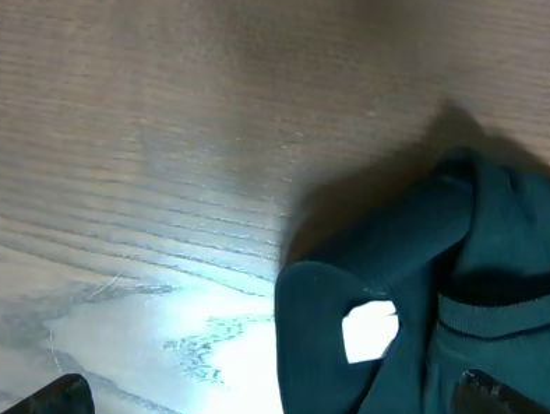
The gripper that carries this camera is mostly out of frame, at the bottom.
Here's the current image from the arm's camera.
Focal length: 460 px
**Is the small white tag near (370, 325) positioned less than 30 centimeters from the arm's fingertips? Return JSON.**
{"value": true}

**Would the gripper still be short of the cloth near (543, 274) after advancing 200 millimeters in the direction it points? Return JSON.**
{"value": false}

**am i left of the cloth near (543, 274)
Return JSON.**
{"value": true}

